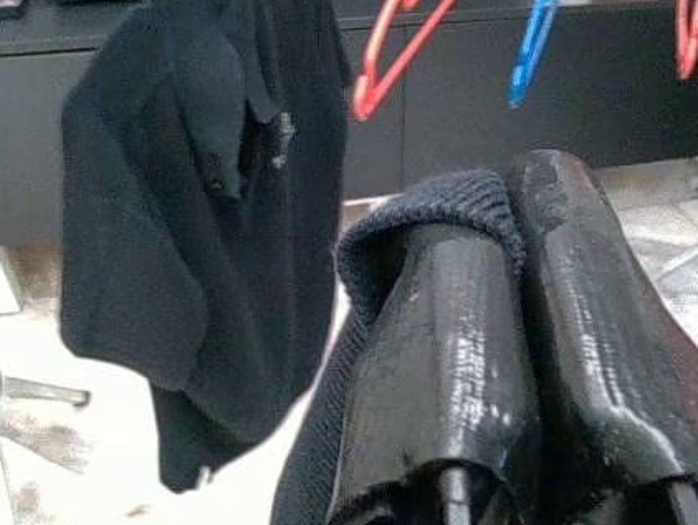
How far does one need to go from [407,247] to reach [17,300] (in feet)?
4.610

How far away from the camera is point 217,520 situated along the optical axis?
99.1cm

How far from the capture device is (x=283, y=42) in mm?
689

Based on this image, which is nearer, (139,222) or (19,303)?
(139,222)

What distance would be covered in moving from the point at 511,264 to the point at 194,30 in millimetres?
543

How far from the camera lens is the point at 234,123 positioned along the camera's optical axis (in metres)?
0.590

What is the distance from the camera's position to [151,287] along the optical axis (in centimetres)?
59.9

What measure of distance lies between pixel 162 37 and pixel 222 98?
0.068m

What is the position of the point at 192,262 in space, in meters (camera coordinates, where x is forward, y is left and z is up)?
(0.646, 0.146, 0.000)

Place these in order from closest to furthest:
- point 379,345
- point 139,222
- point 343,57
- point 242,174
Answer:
point 379,345 < point 139,222 < point 242,174 < point 343,57

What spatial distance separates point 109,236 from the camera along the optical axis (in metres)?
0.555

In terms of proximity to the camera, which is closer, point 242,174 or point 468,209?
point 468,209

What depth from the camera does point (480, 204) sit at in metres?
0.078

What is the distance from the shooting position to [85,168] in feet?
1.721

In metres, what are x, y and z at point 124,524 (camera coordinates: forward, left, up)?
(0.995, 0.318, -0.372)

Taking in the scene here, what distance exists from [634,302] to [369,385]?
0.026 m

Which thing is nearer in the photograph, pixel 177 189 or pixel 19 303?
pixel 177 189

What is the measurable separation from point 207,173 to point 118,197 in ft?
0.323

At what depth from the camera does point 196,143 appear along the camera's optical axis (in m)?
0.600

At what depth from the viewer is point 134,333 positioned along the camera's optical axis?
24.38 inches

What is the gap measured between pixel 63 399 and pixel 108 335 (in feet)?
1.855

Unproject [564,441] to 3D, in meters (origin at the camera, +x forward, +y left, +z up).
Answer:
(0.060, -0.019, -0.016)

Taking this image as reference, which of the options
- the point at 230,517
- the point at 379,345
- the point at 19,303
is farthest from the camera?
the point at 19,303
